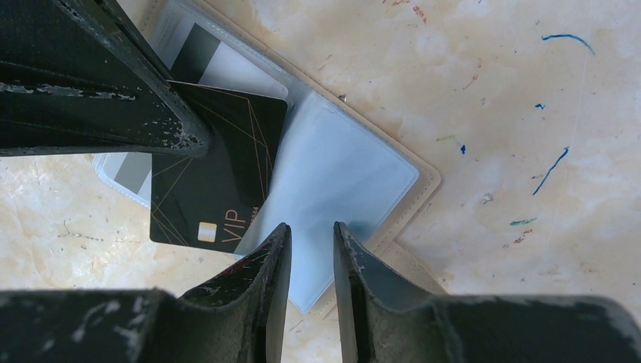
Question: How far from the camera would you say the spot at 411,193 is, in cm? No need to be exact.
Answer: about 16cm

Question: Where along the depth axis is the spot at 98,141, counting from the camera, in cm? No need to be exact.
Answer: about 12cm

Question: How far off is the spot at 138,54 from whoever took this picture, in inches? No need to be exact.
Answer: about 4in

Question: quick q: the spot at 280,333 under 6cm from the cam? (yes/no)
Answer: no

